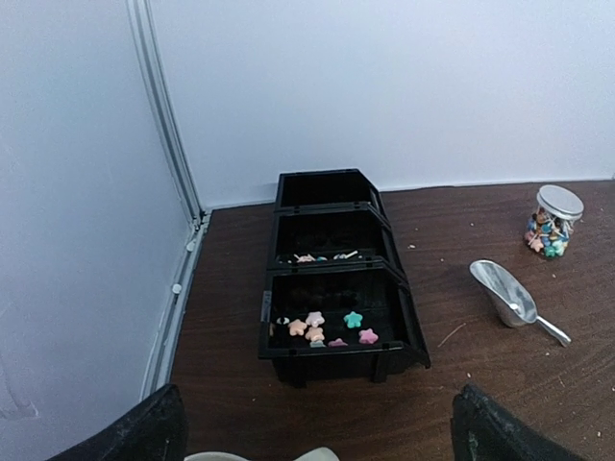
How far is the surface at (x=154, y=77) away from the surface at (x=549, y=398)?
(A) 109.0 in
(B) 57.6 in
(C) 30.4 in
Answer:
C
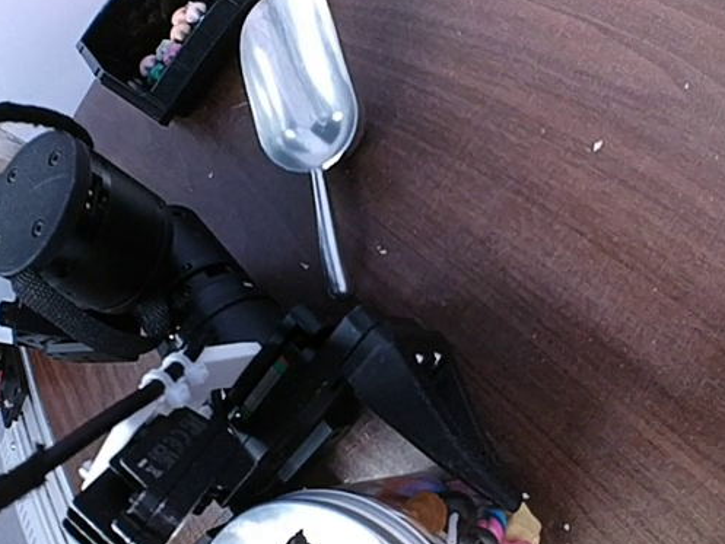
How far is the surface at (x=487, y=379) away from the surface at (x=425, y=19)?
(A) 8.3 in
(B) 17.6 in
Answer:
A
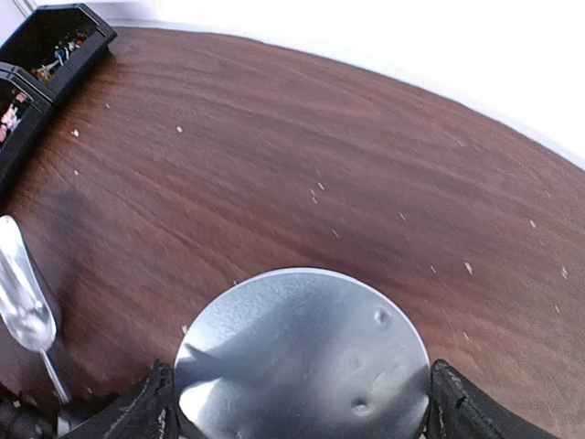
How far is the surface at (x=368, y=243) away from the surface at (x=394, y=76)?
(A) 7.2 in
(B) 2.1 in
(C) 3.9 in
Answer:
A
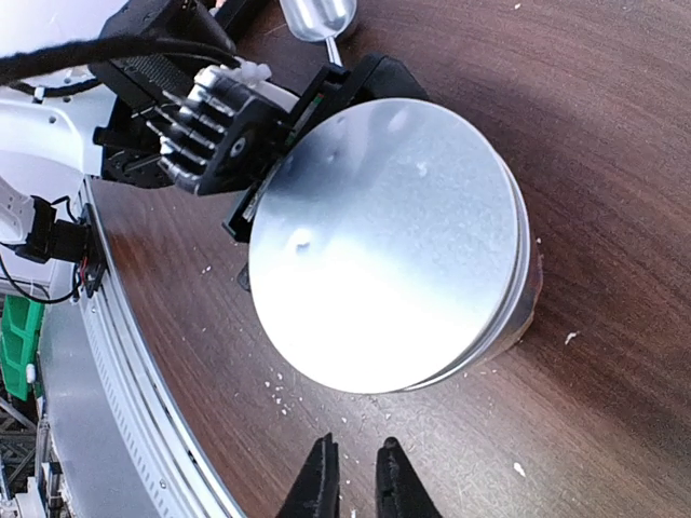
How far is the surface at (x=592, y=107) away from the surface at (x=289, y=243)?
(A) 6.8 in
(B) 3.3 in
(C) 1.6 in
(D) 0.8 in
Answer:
A
